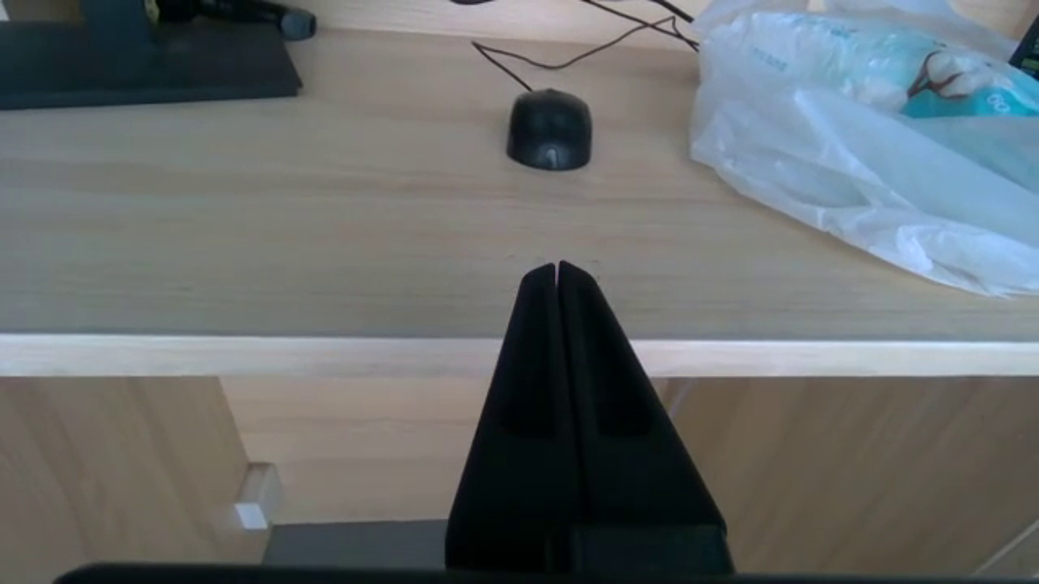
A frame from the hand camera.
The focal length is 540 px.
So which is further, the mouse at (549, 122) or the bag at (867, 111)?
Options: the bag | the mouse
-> the mouse
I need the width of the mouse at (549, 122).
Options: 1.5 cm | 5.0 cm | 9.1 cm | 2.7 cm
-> 5.0 cm
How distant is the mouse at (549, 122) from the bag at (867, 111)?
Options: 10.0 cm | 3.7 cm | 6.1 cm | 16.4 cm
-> 16.4 cm
